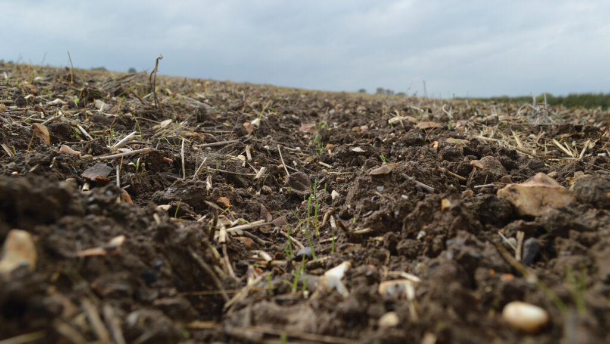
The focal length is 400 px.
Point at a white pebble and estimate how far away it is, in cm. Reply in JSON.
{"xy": [525, 316], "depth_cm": 21.7}
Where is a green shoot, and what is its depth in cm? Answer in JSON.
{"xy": [577, 290], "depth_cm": 23.8}
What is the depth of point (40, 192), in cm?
25.1
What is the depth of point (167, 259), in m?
0.290
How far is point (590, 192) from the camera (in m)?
0.340
